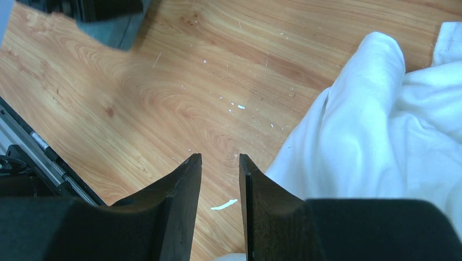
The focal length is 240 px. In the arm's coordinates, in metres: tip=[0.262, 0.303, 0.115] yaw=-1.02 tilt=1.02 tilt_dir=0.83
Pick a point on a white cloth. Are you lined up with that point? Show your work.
White cloth: at (372, 145)
Spot straight below the gripper: (262, 156)
Error right in the image ≈ 0.088 m
Error up in the image ≈ 0.009 m
Image right, in the arm's axes = (cos(yaw), sin(yaw)) = (cos(-1.02), sin(-1.02)) = (0.523, -0.852)
Image up, in the arm's axes = (-sin(yaw), cos(yaw)) = (0.852, 0.523)
Move = error right × image right + error up × image up = 0.088 × (0.523, -0.852) + 0.009 × (0.852, 0.523) = (0.054, -0.070) m
Goal = tip + move = (0.262, 0.303) + (0.054, -0.070) = (0.316, 0.233) m
Length of the move = √(0.054² + (-0.070)²) = 0.088 m
Lined up (within 0.02 m)? 0.088 ≥ 0.02, so no
